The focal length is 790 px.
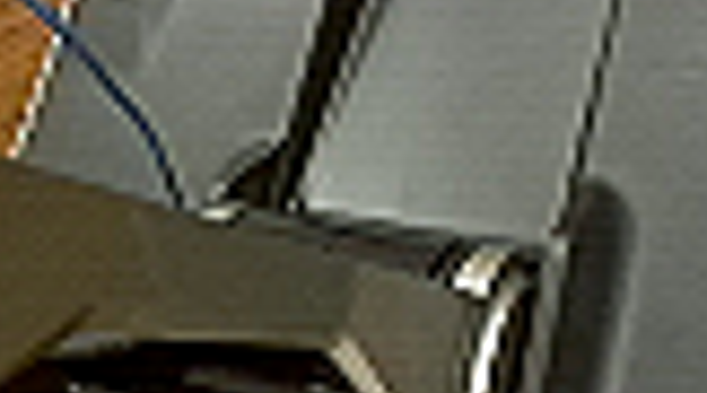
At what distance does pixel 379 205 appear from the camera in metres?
0.49

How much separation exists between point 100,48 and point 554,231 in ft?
1.21

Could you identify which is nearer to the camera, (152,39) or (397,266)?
(397,266)

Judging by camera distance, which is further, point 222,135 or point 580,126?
point 222,135

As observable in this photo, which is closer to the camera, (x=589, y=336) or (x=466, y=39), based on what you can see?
(x=589, y=336)

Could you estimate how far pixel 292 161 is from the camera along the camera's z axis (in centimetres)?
51.9

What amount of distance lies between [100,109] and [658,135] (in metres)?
0.39

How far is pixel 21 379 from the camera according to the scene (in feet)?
0.82

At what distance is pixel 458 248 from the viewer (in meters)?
0.41

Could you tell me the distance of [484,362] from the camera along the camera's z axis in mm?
360

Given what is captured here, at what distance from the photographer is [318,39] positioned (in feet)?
1.74

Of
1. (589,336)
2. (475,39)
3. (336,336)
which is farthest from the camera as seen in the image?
(475,39)

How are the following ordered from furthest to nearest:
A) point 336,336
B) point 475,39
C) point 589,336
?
1. point 475,39
2. point 589,336
3. point 336,336

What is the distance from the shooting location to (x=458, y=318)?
1.161 feet

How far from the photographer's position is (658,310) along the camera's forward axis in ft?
1.23

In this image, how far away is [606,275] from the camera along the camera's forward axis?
387 millimetres

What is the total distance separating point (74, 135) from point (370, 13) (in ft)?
0.76

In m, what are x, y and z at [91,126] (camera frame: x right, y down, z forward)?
(-0.184, -0.049, 0.586)

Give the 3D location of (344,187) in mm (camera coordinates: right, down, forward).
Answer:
(-5, -5, 504)

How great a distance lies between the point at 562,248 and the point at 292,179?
7.72 inches

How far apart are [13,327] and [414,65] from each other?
1.238 feet

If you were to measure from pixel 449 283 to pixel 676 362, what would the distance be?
116 mm

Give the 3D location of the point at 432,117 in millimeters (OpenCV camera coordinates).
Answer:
(49, -48, 493)
